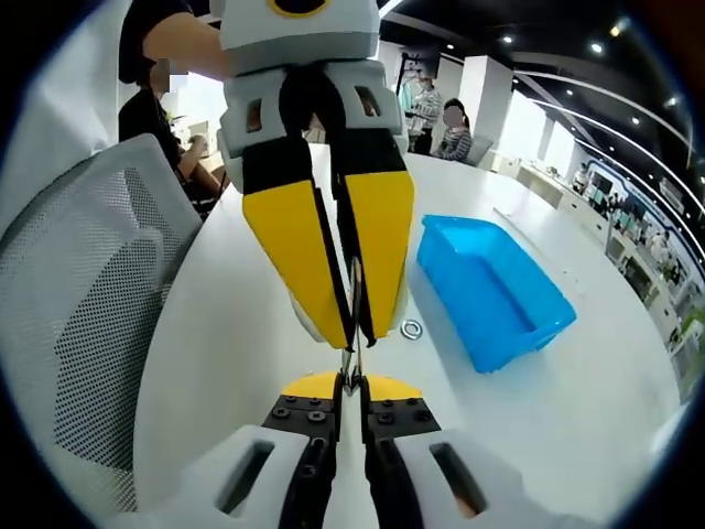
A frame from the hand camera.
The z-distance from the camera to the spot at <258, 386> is 0.13 metres.
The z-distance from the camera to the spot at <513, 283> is 0.23 metres.
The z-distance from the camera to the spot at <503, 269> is 0.25 metres.
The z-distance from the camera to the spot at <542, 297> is 0.19 metres.
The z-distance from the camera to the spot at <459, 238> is 0.26 metres.
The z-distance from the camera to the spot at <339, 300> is 0.06 metres.
